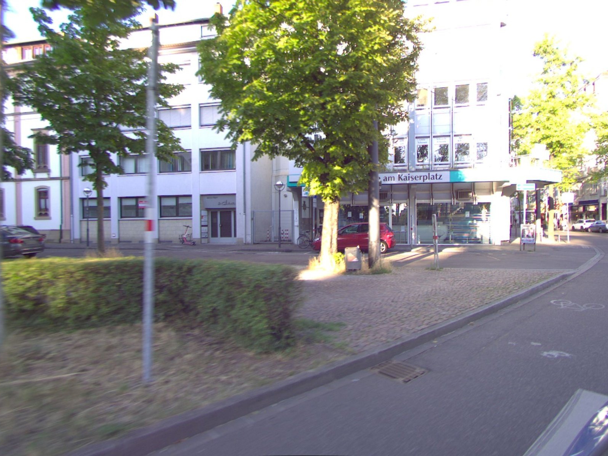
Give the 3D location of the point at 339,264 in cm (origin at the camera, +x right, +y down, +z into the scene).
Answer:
(109, 110, 1174)

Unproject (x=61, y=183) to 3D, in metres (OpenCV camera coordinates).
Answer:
(-17.53, -3.11, 27.33)

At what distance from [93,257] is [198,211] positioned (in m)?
11.8

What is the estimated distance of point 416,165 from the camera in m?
22.4

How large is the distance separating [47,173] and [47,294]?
2815cm

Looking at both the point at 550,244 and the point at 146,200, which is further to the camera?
the point at 146,200

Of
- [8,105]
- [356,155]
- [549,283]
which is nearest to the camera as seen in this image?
[8,105]

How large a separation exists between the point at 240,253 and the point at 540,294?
13663 millimetres

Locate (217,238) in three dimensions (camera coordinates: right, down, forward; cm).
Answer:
(-587, 67, 2587)

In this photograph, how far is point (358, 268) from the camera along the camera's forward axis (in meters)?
10.8

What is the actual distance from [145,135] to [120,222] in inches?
583

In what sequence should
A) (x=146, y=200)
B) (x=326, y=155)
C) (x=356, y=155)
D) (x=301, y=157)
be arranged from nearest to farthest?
(x=326, y=155)
(x=356, y=155)
(x=301, y=157)
(x=146, y=200)

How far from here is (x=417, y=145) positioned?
25.8m

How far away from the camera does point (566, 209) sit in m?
54.2

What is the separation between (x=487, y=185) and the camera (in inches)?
855

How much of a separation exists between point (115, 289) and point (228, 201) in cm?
2058

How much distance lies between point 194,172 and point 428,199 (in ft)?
49.3

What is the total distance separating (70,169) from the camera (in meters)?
27.1

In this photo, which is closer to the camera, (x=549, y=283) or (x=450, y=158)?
(x=549, y=283)

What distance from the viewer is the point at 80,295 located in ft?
15.4

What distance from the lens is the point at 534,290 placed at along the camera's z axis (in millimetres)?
7938

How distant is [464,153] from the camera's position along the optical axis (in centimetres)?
2257

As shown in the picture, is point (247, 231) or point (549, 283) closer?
point (549, 283)
